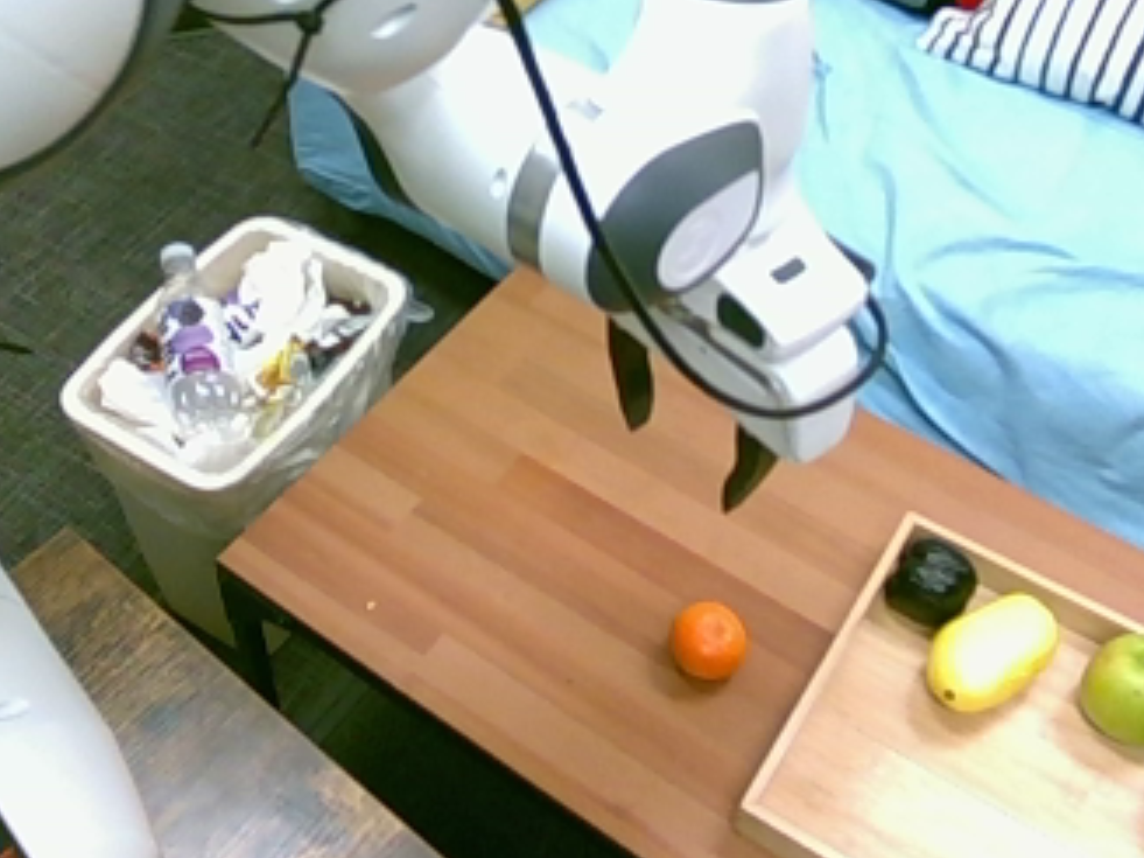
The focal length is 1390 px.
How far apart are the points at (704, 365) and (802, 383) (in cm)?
8.1
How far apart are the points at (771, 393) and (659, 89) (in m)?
0.20
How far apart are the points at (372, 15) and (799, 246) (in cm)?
36.4
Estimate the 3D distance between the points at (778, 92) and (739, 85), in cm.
2.8
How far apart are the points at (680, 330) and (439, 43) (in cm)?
38.0
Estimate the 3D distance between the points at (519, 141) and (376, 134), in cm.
7.8
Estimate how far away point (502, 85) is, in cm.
65.2
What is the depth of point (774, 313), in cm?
69.7
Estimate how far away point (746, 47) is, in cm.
62.5
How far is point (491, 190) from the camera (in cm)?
64.4
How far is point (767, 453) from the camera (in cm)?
81.1
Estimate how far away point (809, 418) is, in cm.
72.5
